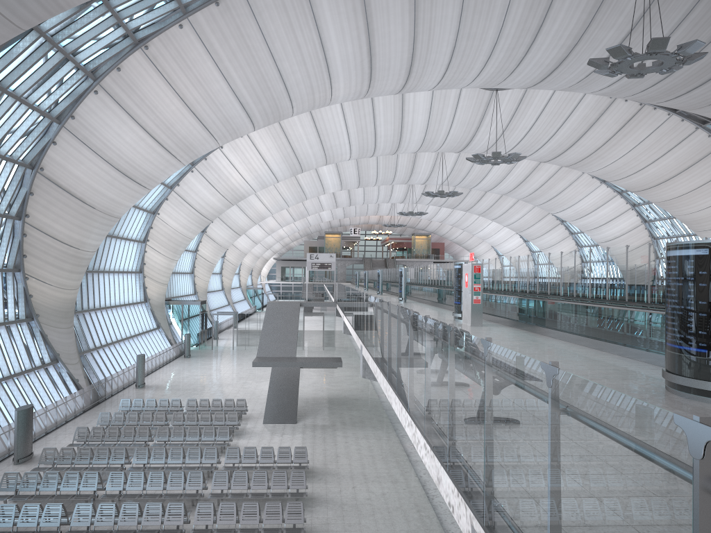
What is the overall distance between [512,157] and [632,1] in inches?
578

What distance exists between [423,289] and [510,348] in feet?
68.3

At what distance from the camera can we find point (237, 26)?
2446 cm

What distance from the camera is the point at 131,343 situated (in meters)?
40.4

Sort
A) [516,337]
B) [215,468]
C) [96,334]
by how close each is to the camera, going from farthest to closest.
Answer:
[96,334] > [215,468] > [516,337]

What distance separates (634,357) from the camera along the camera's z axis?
425 inches

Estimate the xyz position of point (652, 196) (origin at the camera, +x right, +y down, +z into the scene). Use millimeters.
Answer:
(24891, -5910, 51635)

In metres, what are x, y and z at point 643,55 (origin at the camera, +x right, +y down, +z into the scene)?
(10.08, -7.41, 21.57)

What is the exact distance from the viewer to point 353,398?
3199 centimetres

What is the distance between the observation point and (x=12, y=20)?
559 inches

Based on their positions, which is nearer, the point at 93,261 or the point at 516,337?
the point at 516,337

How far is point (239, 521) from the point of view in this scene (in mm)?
15130

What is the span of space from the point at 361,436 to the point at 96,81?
17395mm

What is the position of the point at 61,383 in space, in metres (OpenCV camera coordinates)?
(-13.53, 5.38, 28.34)

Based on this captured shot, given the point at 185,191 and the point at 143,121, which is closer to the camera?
the point at 143,121

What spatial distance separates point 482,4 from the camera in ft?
84.9

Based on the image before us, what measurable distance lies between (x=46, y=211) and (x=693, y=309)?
26.4m

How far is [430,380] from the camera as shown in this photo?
5133 millimetres

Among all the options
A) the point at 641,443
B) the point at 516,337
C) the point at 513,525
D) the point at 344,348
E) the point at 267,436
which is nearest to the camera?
the point at 641,443

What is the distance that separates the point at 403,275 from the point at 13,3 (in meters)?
22.8

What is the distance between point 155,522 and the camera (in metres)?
14.5

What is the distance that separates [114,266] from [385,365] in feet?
115

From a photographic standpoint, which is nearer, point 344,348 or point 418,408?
point 418,408
